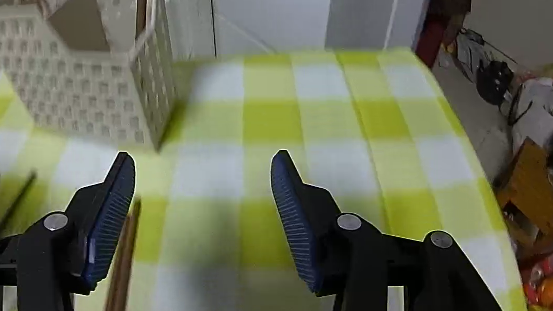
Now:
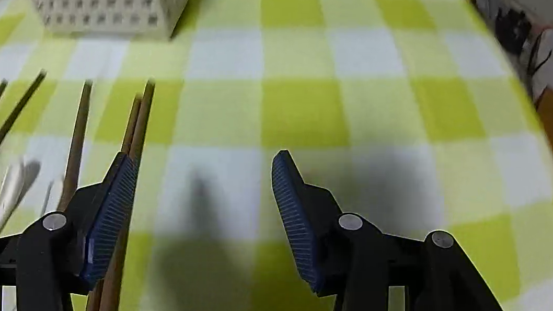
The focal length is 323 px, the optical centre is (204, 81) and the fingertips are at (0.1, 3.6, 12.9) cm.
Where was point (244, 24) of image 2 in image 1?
[227, 137]
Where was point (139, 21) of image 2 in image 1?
[126, 136]
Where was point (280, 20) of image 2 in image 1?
[262, 131]
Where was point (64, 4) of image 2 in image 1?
[53, 109]
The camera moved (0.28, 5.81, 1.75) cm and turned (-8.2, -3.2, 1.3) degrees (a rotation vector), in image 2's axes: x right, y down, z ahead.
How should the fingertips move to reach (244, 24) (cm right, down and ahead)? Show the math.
In image 1: (227, 137)
Lens distortion: small
Without the rotation = (227, 137) rotated by (8.2, 3.2, -1.3) degrees = (246, 90)
Disparity in y = 90 - 24 = 66 px
Pixels from centre = 90 - 81 = 9 px
Depth = (focal length * move down - pixels from centre * move ahead) / disparity = (323 * 5.81 - 9 * 1.75) / 66 = (1876.63 - 15.75) / 66 = 1860.88 / 66 = 28.2 cm
Right of the camera: about 3.6 cm
Down from the camera: about -5.1 cm
From the fingertips = (right, down, depth) - fingertips = (3.6, -5.1, 28.2) - (0.1, 3.6, 12.9) = (3.5, -8.7, 15.3) cm
Between the fingers? no
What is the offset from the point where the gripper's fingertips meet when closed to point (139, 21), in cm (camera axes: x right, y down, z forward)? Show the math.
In image 1: (126, 136)
Lens distortion: small
Without the rotation = (126, 136) rotated by (8.2, 3.2, -1.3) degrees = (147, 90)
Disparity in y = 90 - 21 = 69 px
Pixels from centre = 90 - 81 = 9 px
Depth = (focal length * move down - pixels from centre * move ahead) / disparity = (323 * 5.81 - 9 * 1.75) / 69 = (1876.63 - 15.75) / 69 = 1860.88 / 69 = 27.0 cm
Right of the camera: about -5.6 cm
Down from the camera: about -5.2 cm
From the fingertips = (right, down, depth) - fingertips = (-5.6, -5.2, 27.0) - (0.1, 3.6, 12.9) = (-5.7, -8.8, 14.1) cm
Between the fingers? no
